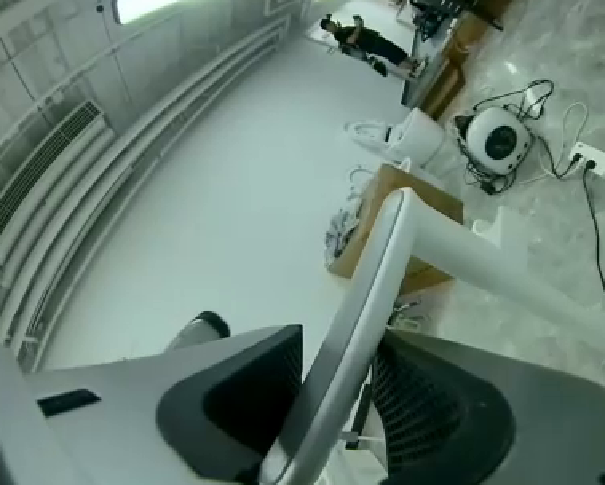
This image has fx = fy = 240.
Operator: Compute the depth of the point at (498, 8) in camera coordinates. Use meters.
Robot: 1.2 m
Operator: distance from camera to the point at (185, 91) (meters)?
Robot: 2.0 m
Operator: At what distance from the camera does the point at (160, 107) appear (meters)?
Robot: 1.8 m
Operator: Not the pixel distance, the real one: how far is the point at (139, 209) from the point at (185, 91) (meters)?
Robot: 1.2 m
Operator: Determine the distance from the point at (498, 8) to the point at (284, 55). Use meters.
Robot: 2.8 m
Operator: Where along the depth axis is the point at (307, 267), counting from the camera (meters)?
Robot: 2.0 m
Operator: Depth estimate for the point at (139, 209), please. Use meters.
Robot: 2.0 m
Operator: How far off is the point at (478, 19) from whoever took this picture (meters)?
Robot: 1.5 m
